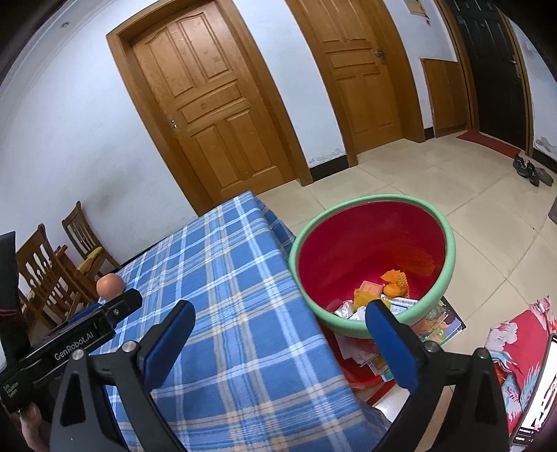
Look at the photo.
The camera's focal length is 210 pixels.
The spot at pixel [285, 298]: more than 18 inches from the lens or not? No.
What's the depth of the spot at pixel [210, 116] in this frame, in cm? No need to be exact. 146 centimeters.
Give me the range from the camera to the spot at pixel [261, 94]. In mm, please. 1411 millimeters.
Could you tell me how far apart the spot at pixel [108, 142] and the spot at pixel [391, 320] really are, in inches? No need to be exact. 76 inches.
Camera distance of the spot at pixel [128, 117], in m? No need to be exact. 1.09 meters.
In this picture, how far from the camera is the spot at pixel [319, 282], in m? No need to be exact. 0.39 meters.
